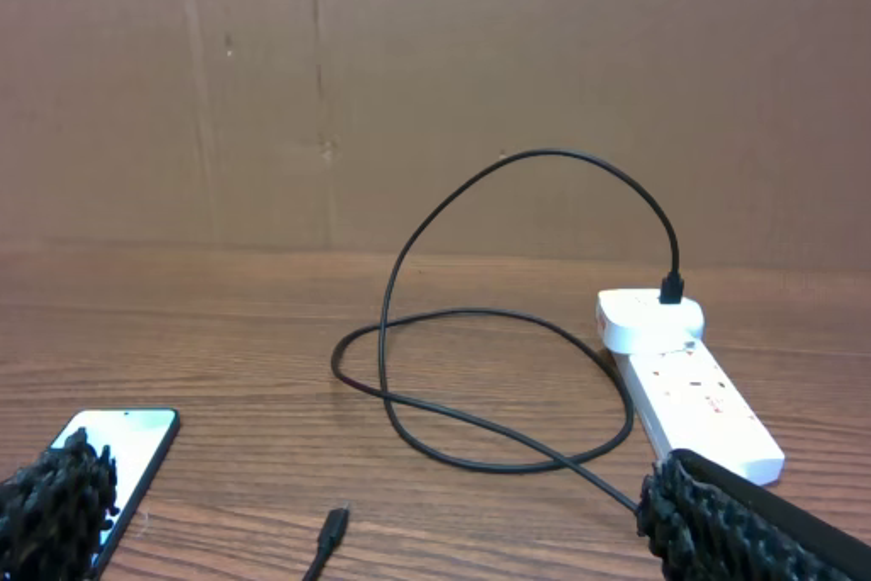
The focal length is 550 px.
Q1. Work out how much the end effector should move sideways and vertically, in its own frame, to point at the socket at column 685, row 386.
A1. 188 mm to the right / 143 mm down

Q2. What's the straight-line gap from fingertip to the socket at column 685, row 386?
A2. 325 mm

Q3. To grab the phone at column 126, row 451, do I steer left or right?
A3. left

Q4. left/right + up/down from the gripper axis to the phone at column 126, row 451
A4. 170 mm to the left / 175 mm down

